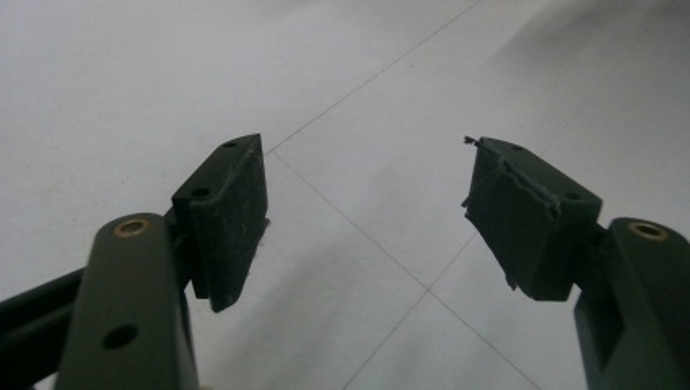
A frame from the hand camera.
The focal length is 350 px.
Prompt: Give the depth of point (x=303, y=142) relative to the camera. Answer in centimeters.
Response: 16.9

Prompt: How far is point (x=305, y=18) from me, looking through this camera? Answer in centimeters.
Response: 21.7

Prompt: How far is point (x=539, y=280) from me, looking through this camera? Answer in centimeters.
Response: 8.0

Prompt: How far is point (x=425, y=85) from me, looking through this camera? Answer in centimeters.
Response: 19.1

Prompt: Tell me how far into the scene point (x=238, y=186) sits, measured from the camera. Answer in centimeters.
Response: 8.9

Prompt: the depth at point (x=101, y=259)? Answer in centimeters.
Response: 6.7

